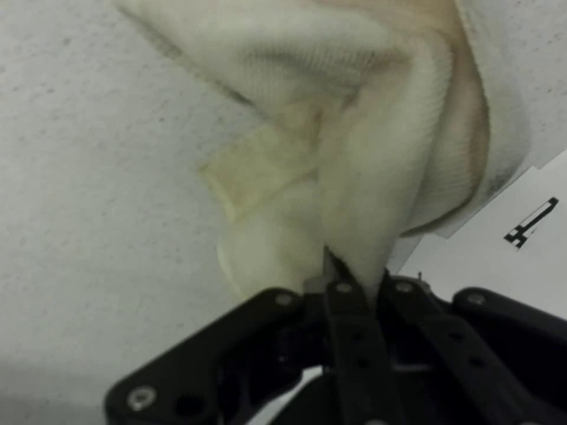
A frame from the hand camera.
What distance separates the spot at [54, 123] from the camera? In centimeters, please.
22 centimetres

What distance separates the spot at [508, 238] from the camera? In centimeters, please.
31 centimetres

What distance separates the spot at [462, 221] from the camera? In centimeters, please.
30 centimetres

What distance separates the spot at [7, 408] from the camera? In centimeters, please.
36 centimetres

